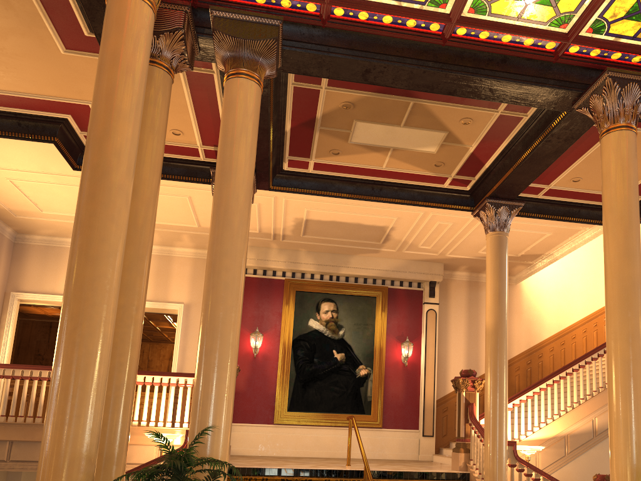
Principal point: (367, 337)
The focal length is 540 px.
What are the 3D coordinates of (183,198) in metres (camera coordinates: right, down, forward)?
(-3.40, -2.60, 10.17)

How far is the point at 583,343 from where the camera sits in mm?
14401

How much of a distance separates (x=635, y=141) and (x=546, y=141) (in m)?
1.48

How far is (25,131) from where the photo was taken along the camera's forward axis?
742 cm

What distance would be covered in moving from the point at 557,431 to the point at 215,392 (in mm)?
7189

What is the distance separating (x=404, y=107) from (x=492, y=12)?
179 centimetres

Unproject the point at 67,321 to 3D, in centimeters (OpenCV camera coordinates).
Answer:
(-201, -11, 369)

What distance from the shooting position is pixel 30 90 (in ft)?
22.4

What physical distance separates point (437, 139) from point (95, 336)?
18.2ft

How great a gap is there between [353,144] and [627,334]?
464 cm

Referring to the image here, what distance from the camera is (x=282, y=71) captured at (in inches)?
230

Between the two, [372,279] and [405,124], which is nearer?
[405,124]

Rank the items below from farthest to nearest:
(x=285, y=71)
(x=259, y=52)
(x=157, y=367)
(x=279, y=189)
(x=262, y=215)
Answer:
(x=157, y=367), (x=262, y=215), (x=279, y=189), (x=285, y=71), (x=259, y=52)

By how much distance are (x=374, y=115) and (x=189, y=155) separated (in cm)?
305

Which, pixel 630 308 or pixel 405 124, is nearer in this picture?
pixel 630 308

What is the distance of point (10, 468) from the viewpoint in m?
8.29

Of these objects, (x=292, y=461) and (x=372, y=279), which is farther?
(x=372, y=279)

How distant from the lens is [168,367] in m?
17.7

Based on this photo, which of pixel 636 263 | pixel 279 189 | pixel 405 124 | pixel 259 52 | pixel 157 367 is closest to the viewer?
pixel 259 52

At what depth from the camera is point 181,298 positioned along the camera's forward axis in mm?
12857

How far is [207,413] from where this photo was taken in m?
4.52

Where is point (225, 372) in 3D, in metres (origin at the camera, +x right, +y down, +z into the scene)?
(-1.17, 0.30, 4.62)

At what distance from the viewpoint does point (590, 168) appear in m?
8.29
